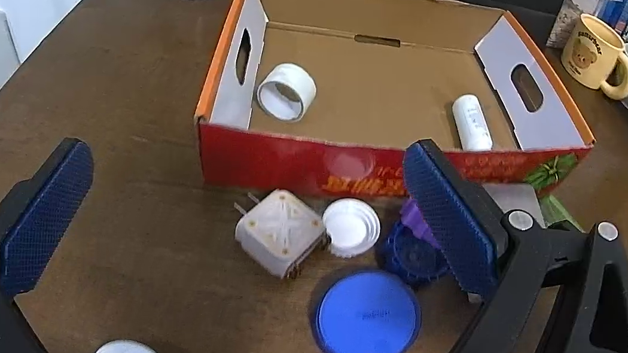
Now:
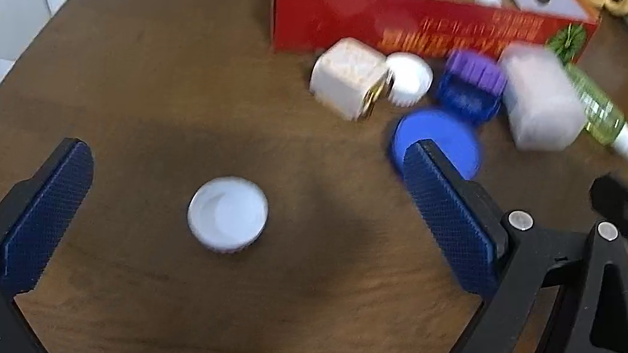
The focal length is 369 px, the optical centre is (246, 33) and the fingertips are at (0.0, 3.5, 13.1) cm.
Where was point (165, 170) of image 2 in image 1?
[77, 313]
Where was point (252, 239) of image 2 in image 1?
out of view
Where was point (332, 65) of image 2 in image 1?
[257, 226]
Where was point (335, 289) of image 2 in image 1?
out of view
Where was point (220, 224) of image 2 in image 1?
out of view
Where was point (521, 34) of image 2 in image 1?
[497, 172]
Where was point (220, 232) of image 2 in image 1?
out of view
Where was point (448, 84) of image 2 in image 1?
[398, 237]
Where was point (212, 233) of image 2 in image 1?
out of view
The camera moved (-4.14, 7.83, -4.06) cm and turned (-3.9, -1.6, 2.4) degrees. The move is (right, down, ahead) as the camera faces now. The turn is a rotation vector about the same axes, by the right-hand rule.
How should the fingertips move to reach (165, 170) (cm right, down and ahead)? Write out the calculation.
Same point in image 1: (77, 313)
Lens distortion: too large to triangulate
Estimated depth ~ 21.5 cm
Right of the camera ~ -5.0 cm
Down from the camera ~ 8.5 cm
Offset = (right, down, depth) - fingertips = (-5.0, 8.5, 21.5) - (0.0, 3.5, 13.1) = (-5.0, 5.0, 8.4) cm
Is that point where the fingertips would close? no
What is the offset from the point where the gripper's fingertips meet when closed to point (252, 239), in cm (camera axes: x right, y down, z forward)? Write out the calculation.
Same point in image 1: out of view, so can't triangulate
Estimated depth ~ 16.6 cm
Right of the camera ~ 0.3 cm
Down from the camera ~ 10.4 cm
Offset = (right, down, depth) - fingertips = (0.3, 10.4, 16.6) - (0.0, 3.5, 13.1) = (0.3, 6.9, 3.5) cm
Is that point where the fingertips would close? no
